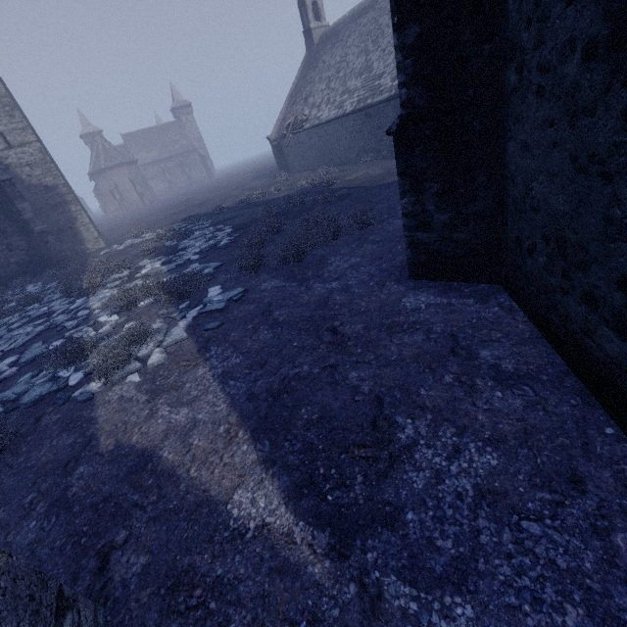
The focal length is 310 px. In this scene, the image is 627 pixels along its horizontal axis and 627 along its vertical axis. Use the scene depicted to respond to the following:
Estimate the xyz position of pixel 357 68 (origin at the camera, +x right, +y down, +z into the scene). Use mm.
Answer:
(2764, -15558, 19875)

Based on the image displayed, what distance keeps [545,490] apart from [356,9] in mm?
30783

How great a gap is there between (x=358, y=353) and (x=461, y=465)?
177 centimetres

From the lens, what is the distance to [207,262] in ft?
32.5

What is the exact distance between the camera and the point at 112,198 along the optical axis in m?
54.4

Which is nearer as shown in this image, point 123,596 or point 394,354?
point 123,596

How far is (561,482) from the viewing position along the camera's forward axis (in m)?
2.14

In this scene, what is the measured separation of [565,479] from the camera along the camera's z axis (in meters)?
2.15

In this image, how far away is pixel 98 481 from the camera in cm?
337

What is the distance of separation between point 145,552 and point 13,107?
983 inches

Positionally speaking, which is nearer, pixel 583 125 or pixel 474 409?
pixel 583 125

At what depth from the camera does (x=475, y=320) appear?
3.82 m

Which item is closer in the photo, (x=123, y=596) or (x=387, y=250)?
(x=123, y=596)

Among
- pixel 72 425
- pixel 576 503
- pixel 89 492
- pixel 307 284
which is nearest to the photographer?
pixel 576 503

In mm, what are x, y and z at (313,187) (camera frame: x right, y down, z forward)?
(-26, -6657, 16578)

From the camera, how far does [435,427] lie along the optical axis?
277 centimetres

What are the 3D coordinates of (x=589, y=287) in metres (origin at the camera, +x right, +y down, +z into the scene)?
(2.09, -0.20, 2.38)

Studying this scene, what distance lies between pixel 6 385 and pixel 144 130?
260 ft

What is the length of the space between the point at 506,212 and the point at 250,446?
3.86 meters

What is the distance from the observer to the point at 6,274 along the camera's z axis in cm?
1730

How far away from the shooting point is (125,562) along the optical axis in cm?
254

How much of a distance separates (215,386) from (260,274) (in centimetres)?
378

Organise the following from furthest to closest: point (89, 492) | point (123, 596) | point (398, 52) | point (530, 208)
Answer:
point (398, 52), point (89, 492), point (530, 208), point (123, 596)
